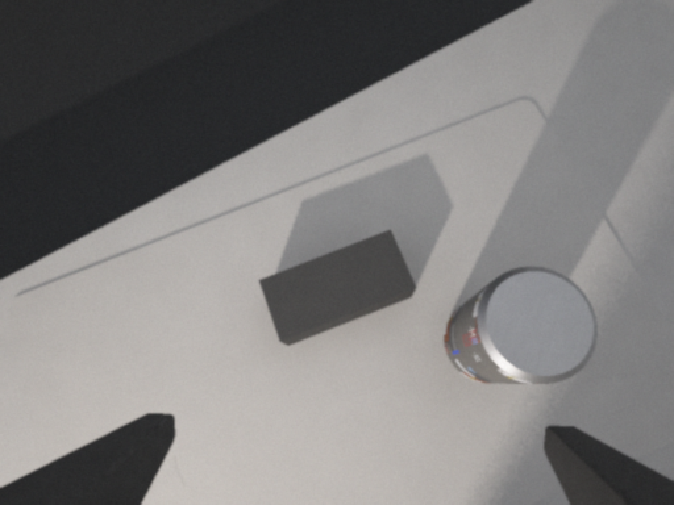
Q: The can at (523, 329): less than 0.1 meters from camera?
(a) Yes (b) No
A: (b) No
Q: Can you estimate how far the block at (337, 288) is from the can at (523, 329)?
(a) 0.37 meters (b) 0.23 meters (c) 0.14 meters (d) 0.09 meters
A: (c) 0.14 meters
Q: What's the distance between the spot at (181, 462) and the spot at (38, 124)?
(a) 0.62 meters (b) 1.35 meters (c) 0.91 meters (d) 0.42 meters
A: (a) 0.62 meters
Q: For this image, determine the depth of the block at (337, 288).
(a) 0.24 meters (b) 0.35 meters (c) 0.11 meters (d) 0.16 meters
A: (b) 0.35 meters
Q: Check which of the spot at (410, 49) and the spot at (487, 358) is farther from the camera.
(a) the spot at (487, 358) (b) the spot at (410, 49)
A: (b) the spot at (410, 49)
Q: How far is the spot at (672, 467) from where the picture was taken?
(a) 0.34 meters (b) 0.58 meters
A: (a) 0.34 meters
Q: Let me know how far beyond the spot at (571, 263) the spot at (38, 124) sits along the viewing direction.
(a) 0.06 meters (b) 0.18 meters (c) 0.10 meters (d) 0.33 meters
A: (d) 0.33 meters
